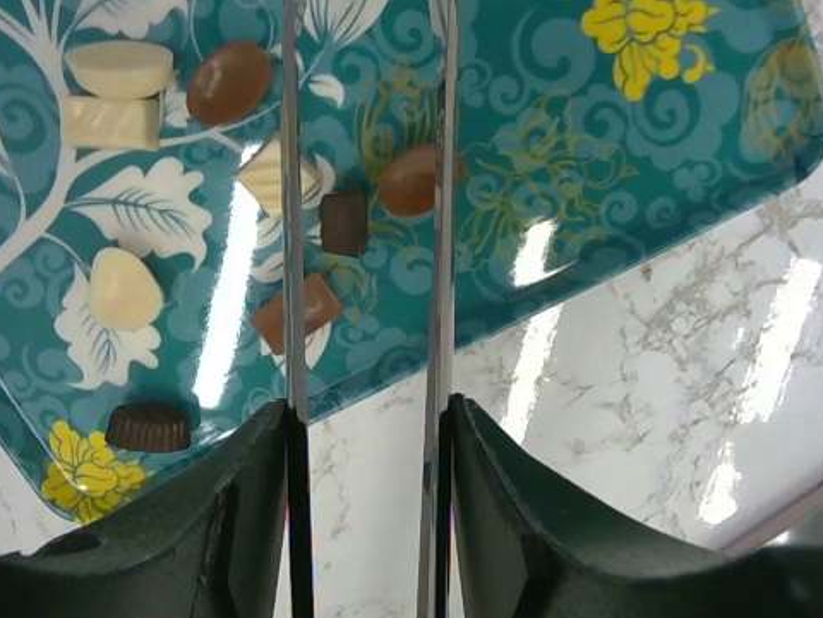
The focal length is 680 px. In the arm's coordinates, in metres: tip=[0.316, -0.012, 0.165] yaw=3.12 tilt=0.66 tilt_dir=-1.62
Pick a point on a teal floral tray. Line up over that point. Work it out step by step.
Teal floral tray: pixel (645, 95)
Going straight down, the gripper lands at: (365, 297)
Error right in the image ~ 0.116 m
Error up in the image ~ 0.085 m
Image right, in the arm's axes = (cos(yaw), sin(yaw)) = (cos(3.12), sin(3.12)) = (-1.000, 0.022)
Image up, in the arm's axes = (-sin(yaw), cos(yaw)) = (-0.022, -1.000)
Move = error right * image right + error up * image up = 0.116 * (-1.000, 0.022) + 0.085 * (-0.022, -1.000) = (-0.118, -0.082) m
New position = tip + move = (0.316, -0.012) + (-0.118, -0.082) = (0.198, -0.094) m
Length of the move = sqrt((-0.118)**2 + (-0.082)**2) = 0.144 m
Lined up to begin with (within 0.02 m)? 0.144 >= 0.02, so no
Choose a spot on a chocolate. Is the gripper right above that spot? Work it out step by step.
Chocolate: pixel (230, 83)
Going straight down, the gripper lands at: (365, 297)
Error right in the image ~ -0.050 m
Error up in the image ~ 0.087 m
Image right, in the arm's axes = (cos(yaw), sin(yaw)) = (cos(3.12), sin(3.12)) = (-1.000, 0.022)
Image up, in the arm's axes = (-sin(yaw), cos(yaw)) = (-0.022, -1.000)
Move = error right * image right + error up * image up = -0.050 * (-1.000, 0.022) + 0.087 * (-0.022, -1.000) = (0.048, -0.088) m
New position = tip + move = (0.316, -0.012) + (0.048, -0.088) = (0.364, -0.100) m
Length of the move = sqrt(0.048**2 + (-0.088)**2) = 0.100 m
Lined up (within 0.02 m)? 0.100 >= 0.02, so no
